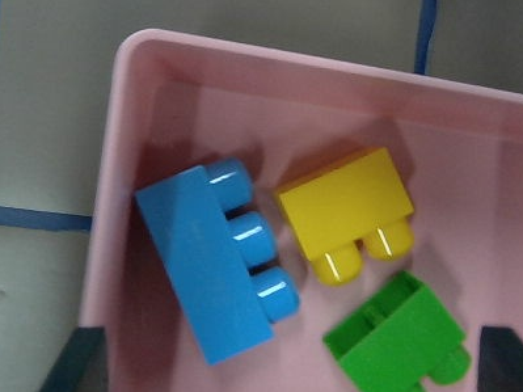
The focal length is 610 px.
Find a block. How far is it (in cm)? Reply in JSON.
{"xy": [210, 251], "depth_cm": 30.8}
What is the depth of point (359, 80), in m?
0.263
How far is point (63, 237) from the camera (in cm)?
33.3
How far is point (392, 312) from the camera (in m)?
0.318
